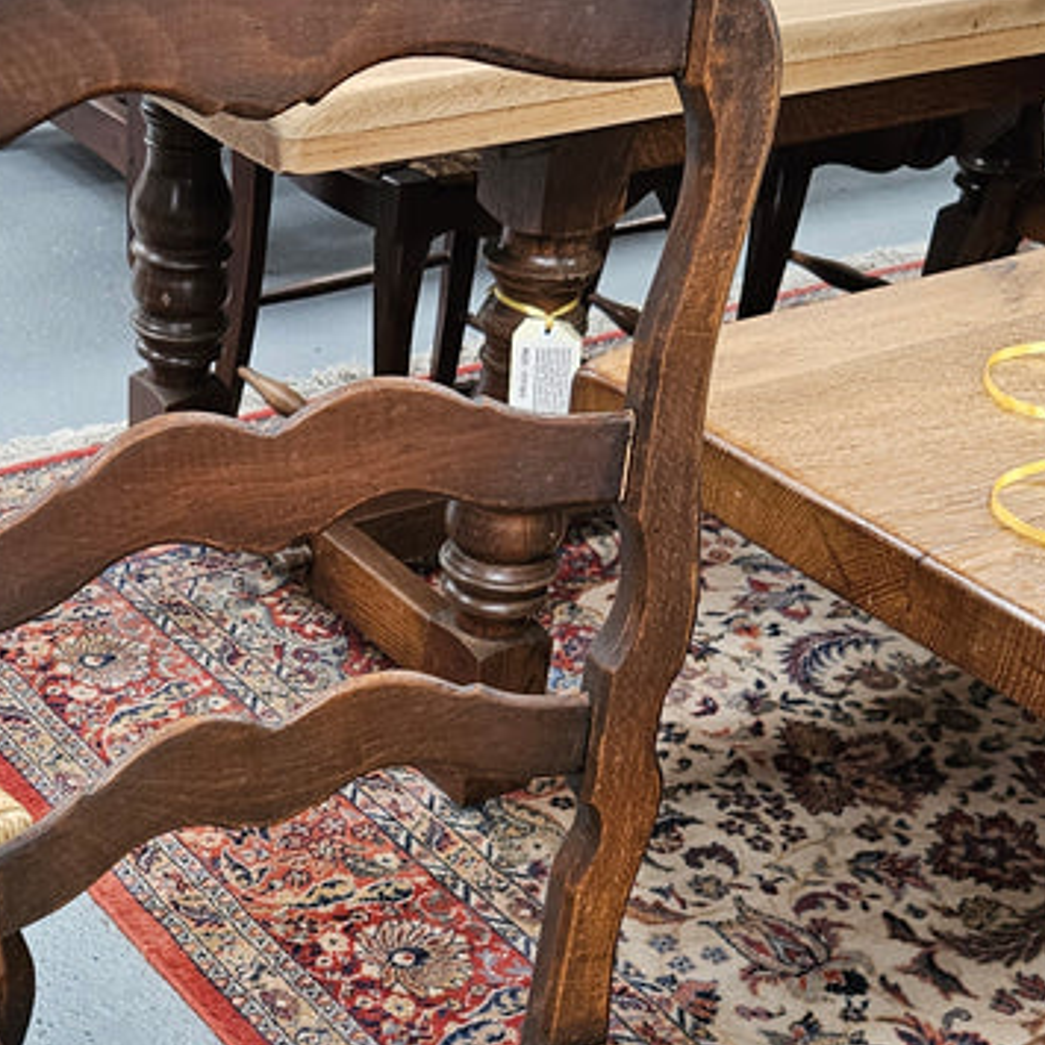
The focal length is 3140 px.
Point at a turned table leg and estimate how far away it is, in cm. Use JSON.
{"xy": [466, 534], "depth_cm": 247.9}
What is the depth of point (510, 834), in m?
2.461
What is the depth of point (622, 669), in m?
1.530
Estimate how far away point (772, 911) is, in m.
2.391
